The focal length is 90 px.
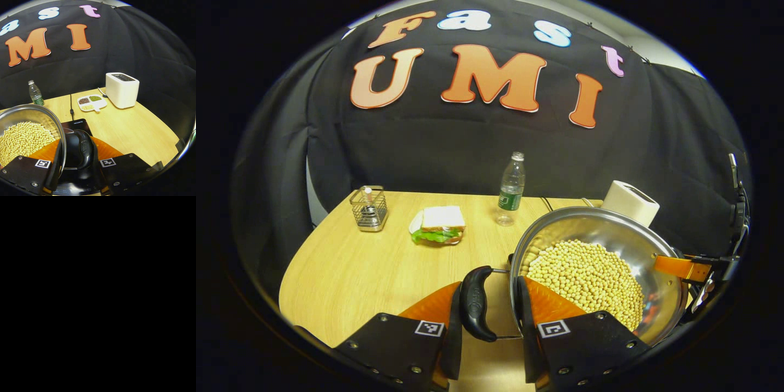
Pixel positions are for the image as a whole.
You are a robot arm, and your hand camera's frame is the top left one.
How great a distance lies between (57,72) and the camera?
588 mm

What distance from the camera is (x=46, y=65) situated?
527 millimetres

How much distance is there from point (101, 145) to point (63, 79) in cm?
64.6

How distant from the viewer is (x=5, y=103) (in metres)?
0.482

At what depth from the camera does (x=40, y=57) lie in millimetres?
469

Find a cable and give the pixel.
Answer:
[70,105]

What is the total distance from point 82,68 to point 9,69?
62.4cm

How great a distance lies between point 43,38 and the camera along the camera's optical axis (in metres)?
0.390

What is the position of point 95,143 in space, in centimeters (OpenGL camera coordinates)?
(0.1, -7.3, -10.8)

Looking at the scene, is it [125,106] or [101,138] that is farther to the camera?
[125,106]

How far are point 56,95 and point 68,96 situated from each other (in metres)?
0.144

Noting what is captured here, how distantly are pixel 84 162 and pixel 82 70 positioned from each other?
67.8 centimetres

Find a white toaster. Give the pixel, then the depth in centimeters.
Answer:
(122,89), 38.6 centimeters

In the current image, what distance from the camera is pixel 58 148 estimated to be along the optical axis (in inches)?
3.47

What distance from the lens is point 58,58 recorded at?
0.540 m

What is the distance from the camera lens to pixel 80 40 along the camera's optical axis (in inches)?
20.69

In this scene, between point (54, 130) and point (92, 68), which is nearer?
point (54, 130)

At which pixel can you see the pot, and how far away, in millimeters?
(19,115), 167 millimeters

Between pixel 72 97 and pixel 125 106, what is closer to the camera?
pixel 125 106

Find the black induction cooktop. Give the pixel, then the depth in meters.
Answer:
(76,123), 0.302 meters

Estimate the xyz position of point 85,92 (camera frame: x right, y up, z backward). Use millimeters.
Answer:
(-96, 45, -646)
